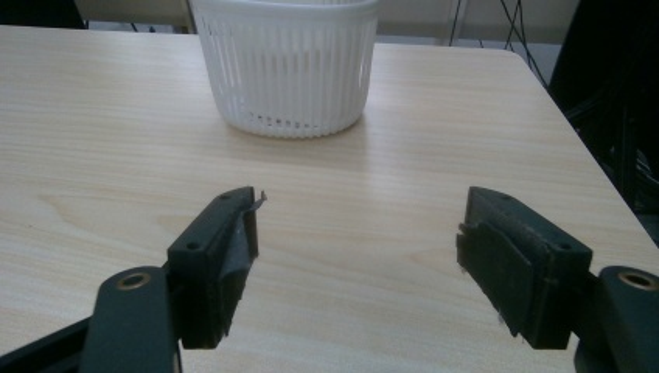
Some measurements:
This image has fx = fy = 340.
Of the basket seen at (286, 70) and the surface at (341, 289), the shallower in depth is the surface at (341, 289).
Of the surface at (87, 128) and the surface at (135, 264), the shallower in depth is the surface at (135, 264).
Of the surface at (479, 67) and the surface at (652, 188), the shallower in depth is the surface at (479, 67).
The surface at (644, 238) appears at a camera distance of 18.7 cm.
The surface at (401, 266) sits 17.5 cm from the camera.
